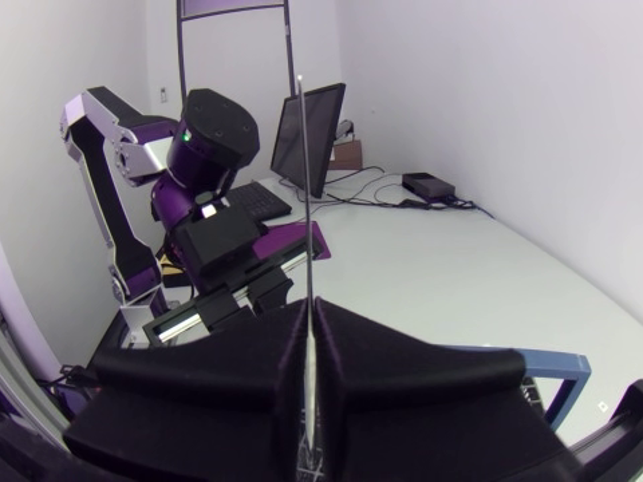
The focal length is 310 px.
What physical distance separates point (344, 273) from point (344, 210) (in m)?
0.407

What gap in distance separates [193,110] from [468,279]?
0.607 metres

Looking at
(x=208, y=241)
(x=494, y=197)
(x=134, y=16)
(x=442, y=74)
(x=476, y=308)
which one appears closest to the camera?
(x=208, y=241)

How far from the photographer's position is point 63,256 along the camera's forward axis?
1220 mm

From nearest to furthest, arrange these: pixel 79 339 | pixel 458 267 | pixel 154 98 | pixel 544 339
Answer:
1. pixel 544 339
2. pixel 458 267
3. pixel 79 339
4. pixel 154 98

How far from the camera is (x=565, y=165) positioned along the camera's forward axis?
1.807 feet

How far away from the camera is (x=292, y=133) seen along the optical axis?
124.7cm

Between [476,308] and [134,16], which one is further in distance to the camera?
[134,16]

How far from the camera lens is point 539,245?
2.278 feet

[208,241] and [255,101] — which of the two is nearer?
[208,241]

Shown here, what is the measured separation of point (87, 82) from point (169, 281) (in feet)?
5.771

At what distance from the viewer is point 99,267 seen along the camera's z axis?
155.4 cm

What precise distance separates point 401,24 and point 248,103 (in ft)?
5.682

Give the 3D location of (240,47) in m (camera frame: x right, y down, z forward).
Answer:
(-0.740, -1.771, 2.317)

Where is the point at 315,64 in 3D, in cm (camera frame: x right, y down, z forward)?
(-4.9, -162.4, 248.1)

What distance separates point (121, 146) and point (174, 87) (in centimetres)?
278.1

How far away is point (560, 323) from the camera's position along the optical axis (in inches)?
16.63

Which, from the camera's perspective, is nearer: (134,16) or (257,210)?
(257,210)

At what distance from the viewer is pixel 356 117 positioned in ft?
7.500

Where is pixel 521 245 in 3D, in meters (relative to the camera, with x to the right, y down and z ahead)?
(0.547, 0.019, 0.704)

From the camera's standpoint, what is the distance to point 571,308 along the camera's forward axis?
0.448 m

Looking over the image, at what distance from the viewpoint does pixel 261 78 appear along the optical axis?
246.9cm

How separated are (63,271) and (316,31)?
277.3 centimetres
